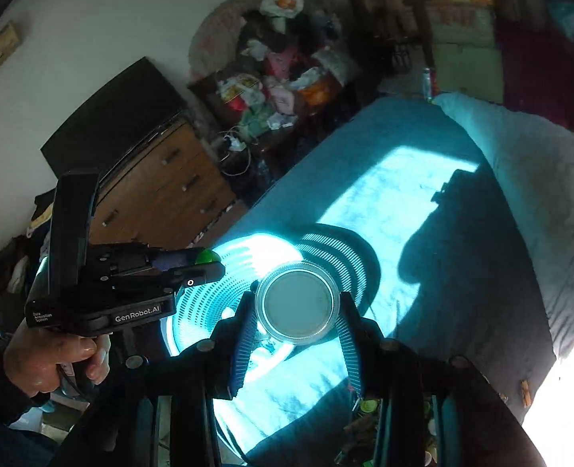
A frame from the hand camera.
### Distance between the spot at x=324, y=345 and the spot at x=424, y=139 please
Measure in inches.
approximately 31.1 in

### How far off is the spot at x=355, y=423 from whoever took this picture? Measure in inches.
approximately 13.2 in

### Give me the depth of the spot at x=381, y=52. Measure in inches.
approximately 94.2 in

### Is the spot at x=324, y=345 less than 10 in away from where the picture was taken? Return a boolean.
false

### If I'm looking through this camera, how far away is the spot at x=424, y=139? Measure in inches.
approximately 30.3 in

### Estimate depth: the spot at x=239, y=415. Measure in inches.
approximately 16.9 in

### Checking: how far is the spot at x=348, y=109 from my camera right now? Measure in inches.
approximately 73.2 in

